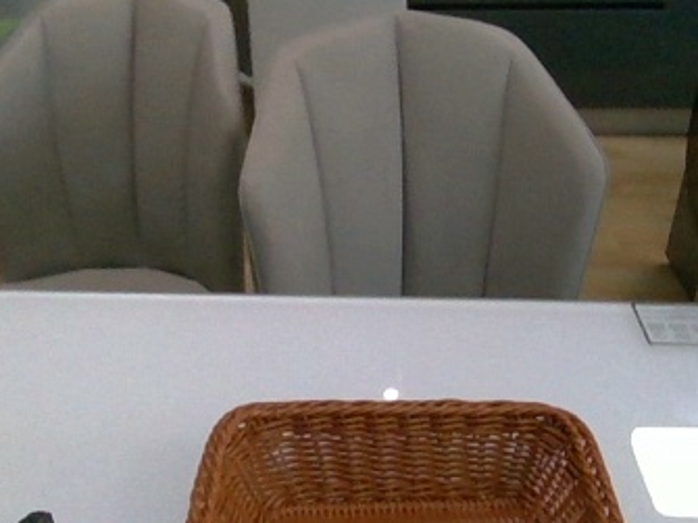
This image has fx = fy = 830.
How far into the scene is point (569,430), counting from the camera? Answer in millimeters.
around 511 millimeters

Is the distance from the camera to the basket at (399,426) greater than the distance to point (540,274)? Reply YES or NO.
NO

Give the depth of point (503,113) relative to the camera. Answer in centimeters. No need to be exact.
around 112 centimeters

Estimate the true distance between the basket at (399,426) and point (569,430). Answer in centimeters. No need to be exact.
around 11 centimeters

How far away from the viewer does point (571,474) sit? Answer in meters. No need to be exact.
around 0.49 meters

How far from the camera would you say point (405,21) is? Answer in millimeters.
around 1134 millimeters

